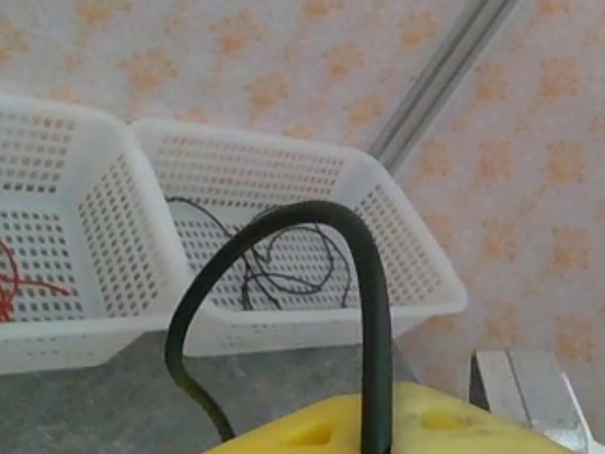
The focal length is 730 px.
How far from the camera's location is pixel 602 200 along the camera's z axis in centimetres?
73.3

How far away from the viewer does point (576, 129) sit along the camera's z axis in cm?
75.7

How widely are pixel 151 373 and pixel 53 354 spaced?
0.378 ft

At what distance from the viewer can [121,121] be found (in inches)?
28.81

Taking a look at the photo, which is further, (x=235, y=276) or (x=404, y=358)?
(x=404, y=358)

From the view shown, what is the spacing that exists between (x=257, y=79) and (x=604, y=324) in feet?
1.467

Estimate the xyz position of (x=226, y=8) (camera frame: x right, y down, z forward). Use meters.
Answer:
(-0.075, -0.215, 0.714)

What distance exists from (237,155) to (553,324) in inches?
15.66

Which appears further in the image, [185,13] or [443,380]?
[443,380]

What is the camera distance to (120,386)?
0.655 metres

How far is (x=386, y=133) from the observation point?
94.4 cm

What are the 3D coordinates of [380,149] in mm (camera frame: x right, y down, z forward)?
(103, -102, 953)

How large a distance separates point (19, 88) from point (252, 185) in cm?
29.3

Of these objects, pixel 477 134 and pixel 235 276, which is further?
pixel 477 134

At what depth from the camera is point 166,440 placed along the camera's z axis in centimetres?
64.2

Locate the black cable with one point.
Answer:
[375, 322]

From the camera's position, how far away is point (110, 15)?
26.39 inches

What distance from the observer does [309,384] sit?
76.2 centimetres
